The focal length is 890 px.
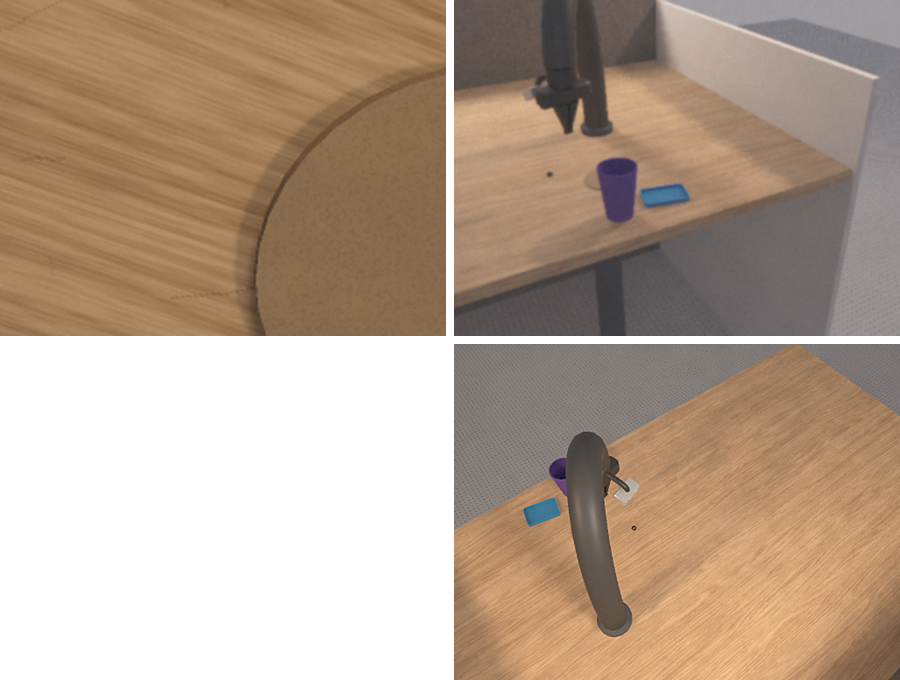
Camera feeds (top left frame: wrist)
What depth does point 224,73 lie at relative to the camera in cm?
20.1

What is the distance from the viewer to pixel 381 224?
21.4cm

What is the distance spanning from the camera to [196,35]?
0.197 meters

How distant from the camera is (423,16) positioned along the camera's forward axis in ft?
0.654

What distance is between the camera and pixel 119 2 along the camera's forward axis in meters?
0.194

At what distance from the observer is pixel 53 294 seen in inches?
8.67

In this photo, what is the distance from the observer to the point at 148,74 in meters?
0.200

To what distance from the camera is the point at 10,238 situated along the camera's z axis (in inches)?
8.41
